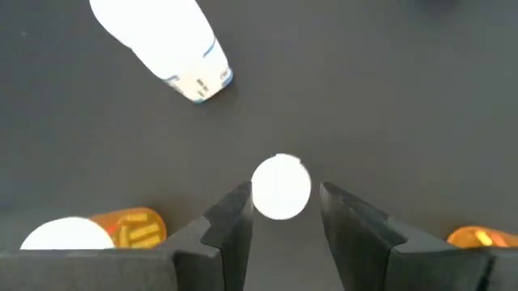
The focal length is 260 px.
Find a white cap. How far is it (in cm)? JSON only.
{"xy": [69, 233], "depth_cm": 12.7}
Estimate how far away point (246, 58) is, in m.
0.190
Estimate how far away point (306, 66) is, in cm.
18.7
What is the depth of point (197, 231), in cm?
6.5
